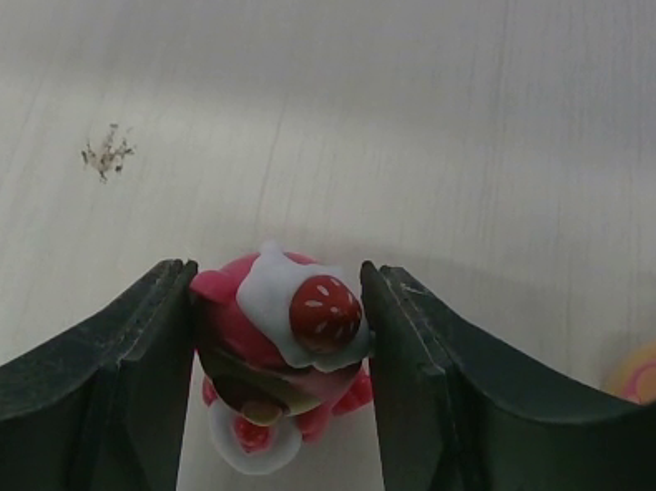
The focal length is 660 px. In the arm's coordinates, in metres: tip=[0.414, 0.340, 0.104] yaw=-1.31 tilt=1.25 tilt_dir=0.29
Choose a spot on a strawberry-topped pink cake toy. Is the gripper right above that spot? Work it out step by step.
Strawberry-topped pink cake toy: at (283, 334)
Spot straight below the gripper: (272, 252)
Gap right in the picture ≈ 0.004 m
Gap up in the picture ≈ -0.022 m
Picture right, in the arm's axes = (cos(yaw), sin(yaw)) = (cos(-1.31), sin(-1.31)) = (0.258, -0.966)
Picture up, in the arm's axes = (-sin(yaw), cos(yaw)) = (0.966, 0.258)
Move = gap right × picture right + gap up × picture up = 0.004 × (0.258, -0.966) + (-0.022) × (0.966, 0.258) = (-0.020, -0.010) m
Goal = tip + move = (0.414, 0.340) + (-0.020, -0.010) = (0.394, 0.330) m
Length of the move = √((-0.020)² + (-0.010)²) = 0.022 m
Lined up (within 0.02 m)? 0.022 ≥ 0.02, so no
